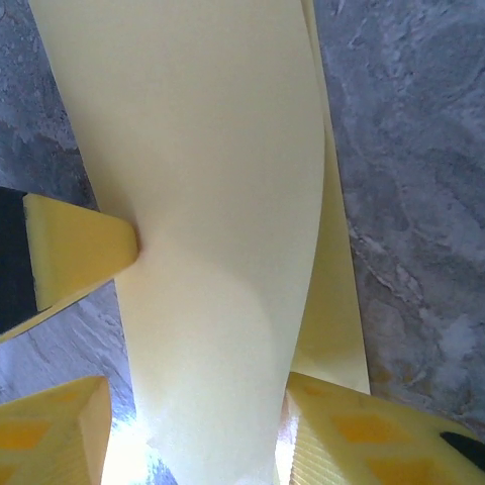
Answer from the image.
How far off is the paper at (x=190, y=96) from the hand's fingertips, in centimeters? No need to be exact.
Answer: 8 centimeters
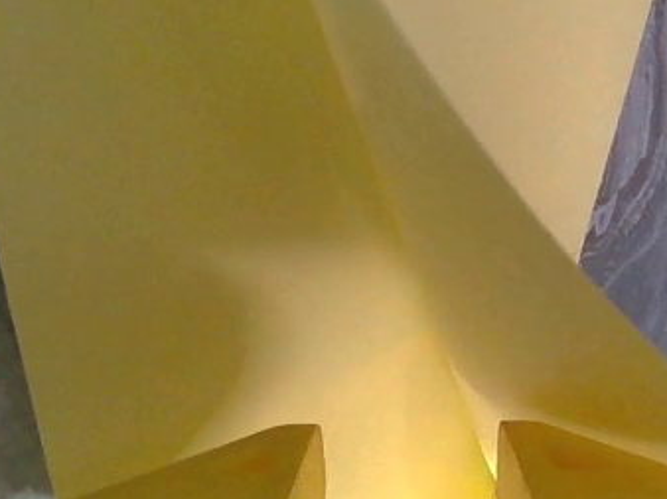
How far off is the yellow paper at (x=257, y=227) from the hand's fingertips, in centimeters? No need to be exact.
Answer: 3 centimeters
